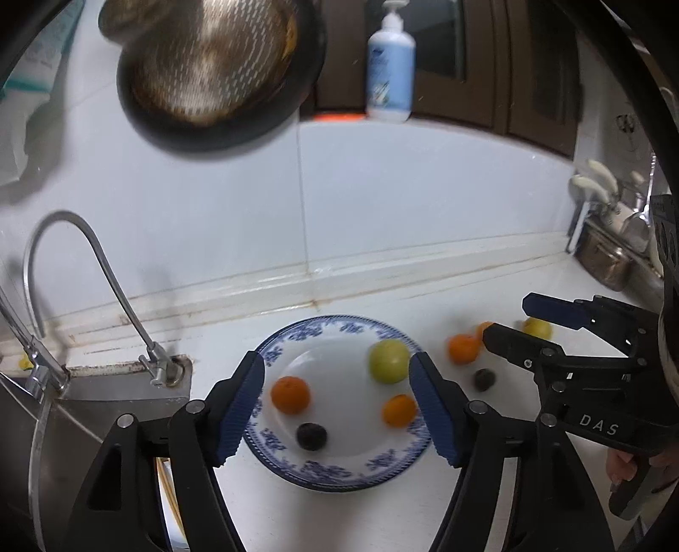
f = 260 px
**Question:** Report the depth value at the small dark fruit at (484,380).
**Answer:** Looks like 23.8 cm.

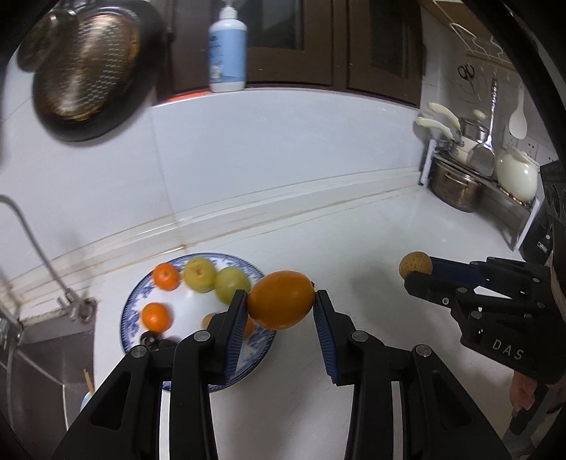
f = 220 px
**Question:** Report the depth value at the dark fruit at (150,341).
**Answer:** Looks like 19.2 cm.

